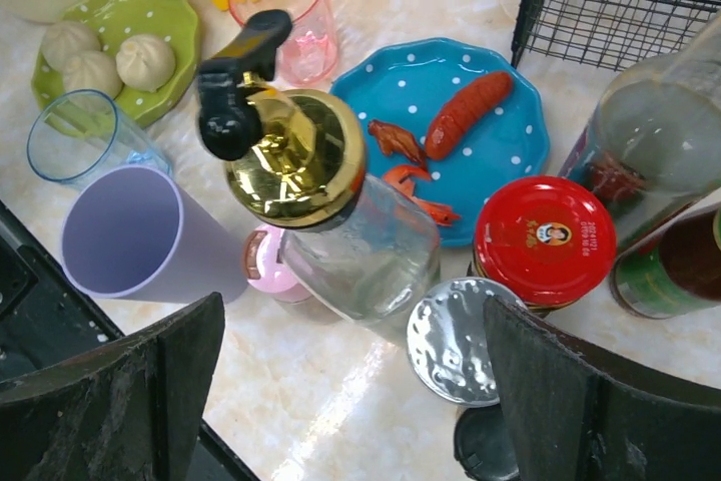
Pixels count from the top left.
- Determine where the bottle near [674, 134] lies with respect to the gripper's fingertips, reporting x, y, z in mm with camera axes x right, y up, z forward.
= (129, 64, 24)
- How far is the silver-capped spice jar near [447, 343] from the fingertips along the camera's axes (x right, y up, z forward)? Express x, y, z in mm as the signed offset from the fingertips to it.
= (41, -24, 42)
